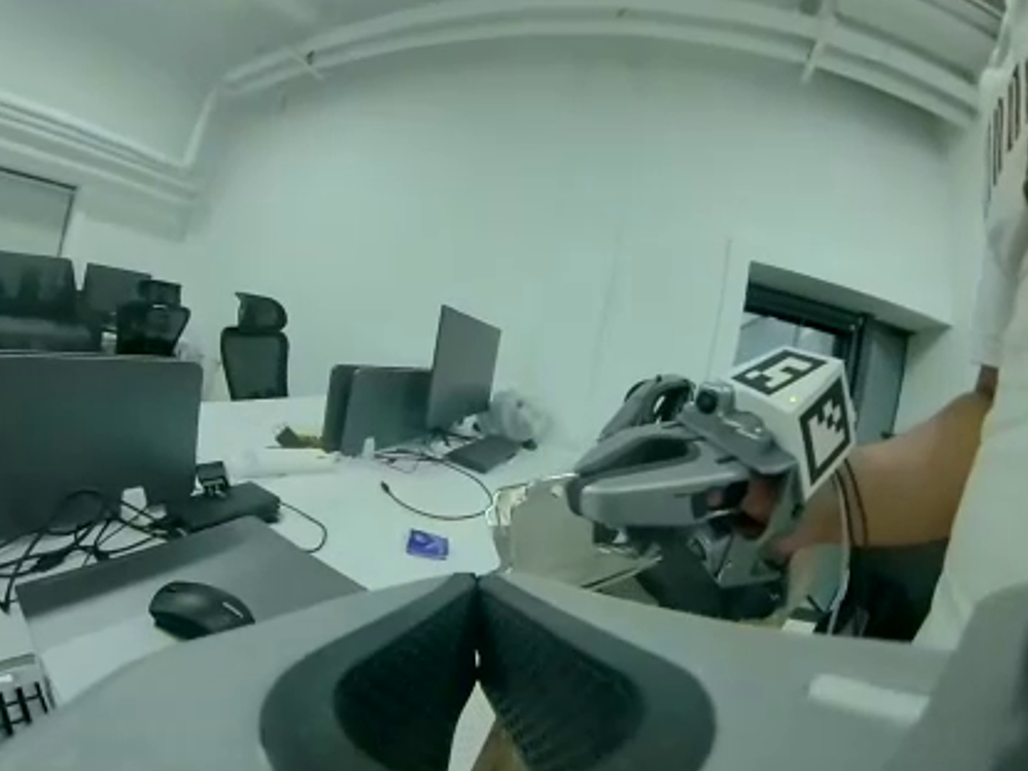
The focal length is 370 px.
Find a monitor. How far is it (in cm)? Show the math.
Pixel: (464, 345)
Opposite edges: (454, 421), (471, 319)
Size in pixels = √((471 − 454)² + (421 − 319)²) = 103 px
Actual size ≈ 35.8 cm
Distance from the camera = focal length × actual size / size in pixels = 370 × 35.8 / 103 = 128.6 cm
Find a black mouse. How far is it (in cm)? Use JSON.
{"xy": [189, 611], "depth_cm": 29.2}
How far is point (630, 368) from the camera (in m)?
1.659
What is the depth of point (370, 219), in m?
2.127
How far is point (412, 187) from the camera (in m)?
2.024
